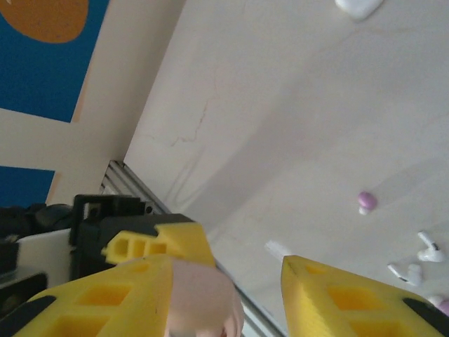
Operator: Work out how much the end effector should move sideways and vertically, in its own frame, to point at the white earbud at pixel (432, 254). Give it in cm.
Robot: right: 21.4 and down: 13.4
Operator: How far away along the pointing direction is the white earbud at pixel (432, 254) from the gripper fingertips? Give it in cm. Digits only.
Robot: 14.6
